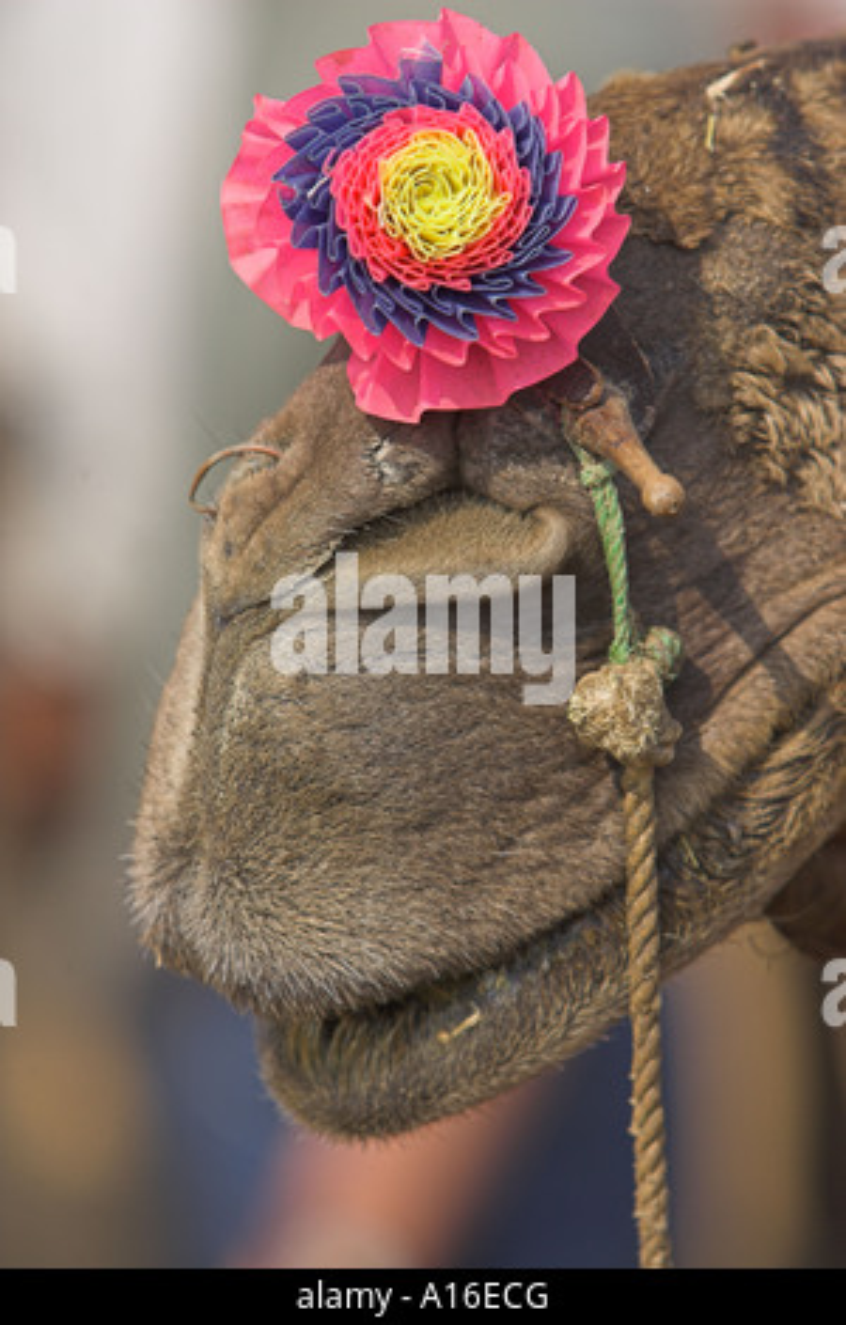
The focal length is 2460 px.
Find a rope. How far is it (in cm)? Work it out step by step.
Pixel: (638, 748)
Opposite edges: (610, 466), (661, 1267)
Span in pixels = sqrt((661 - 610)^2 + (1267 - 466)^2) = 803 px
True span: about 21.8 cm
Depth = focal length * true span / span in pixels = 2460 * 21.8 / 803 = 66.8 cm
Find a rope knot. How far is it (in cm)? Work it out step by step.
Pixel: (630, 703)
Opposite edges: (610, 754), (664, 630)
Span in pixels = sqrt((664 - 610)^2 + (754 - 630)^2) = 135 px
True span: about 3.6 cm
Depth = focal length * true span / span in pixels = 2460 * 3.6 / 135 = 65.6 cm
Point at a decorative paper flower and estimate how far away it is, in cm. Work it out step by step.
Pixel: (432, 215)
Opposite edges: (260, 97), (587, 328)
Span in pixels = sqrt((587 - 260)^2 + (328 - 97)^2) = 400 px
True span: about 10.7 cm
Depth = focal length * true span / span in pixels = 2460 * 10.7 / 400 = 65.8 cm
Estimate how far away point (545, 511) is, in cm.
66.0
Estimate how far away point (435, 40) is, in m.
0.674
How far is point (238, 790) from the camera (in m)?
0.659
